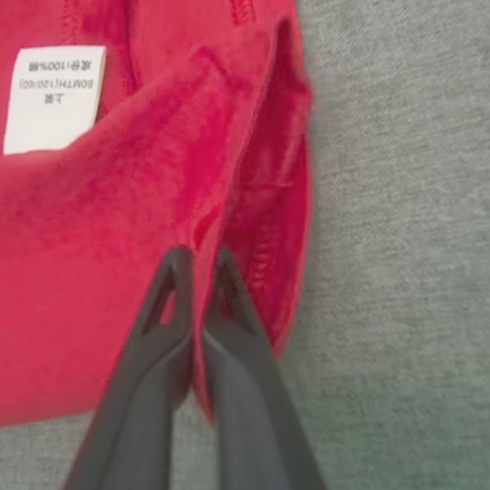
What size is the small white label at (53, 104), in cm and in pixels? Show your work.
Physical size ~ 2.8 cm
Edge pixels: (48, 149), (62, 46)
Apparent size = sqrt((62 - 48)**2 + (149 - 46)**2) = 104 px
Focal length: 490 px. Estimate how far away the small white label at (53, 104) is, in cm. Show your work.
Depth = focal length * physical size / apparent size = 490 * 2.8 / 104 = 13.2 cm
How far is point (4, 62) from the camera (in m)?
0.156
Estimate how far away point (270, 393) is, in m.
0.068
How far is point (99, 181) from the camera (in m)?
0.117
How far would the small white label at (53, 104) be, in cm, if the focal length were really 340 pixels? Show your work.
Depth = focal length * physical size / apparent size = 340 * 2.8 / 104 = 9.2 cm
